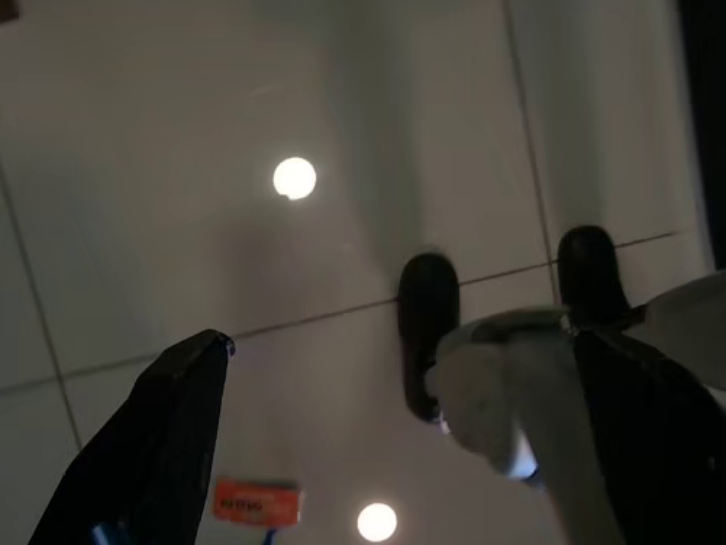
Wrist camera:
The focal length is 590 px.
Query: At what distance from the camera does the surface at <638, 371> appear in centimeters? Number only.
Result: 9.0
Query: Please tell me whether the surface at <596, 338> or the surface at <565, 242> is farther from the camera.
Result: surface at <565, 242>
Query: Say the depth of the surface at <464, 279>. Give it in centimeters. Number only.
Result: 69.9
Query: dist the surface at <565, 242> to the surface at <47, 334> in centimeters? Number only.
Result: 60.7
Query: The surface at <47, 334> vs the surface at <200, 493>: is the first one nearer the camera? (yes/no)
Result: No.
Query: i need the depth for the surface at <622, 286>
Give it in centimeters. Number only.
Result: 72.7
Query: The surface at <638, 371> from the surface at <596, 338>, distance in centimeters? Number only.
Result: 1.5
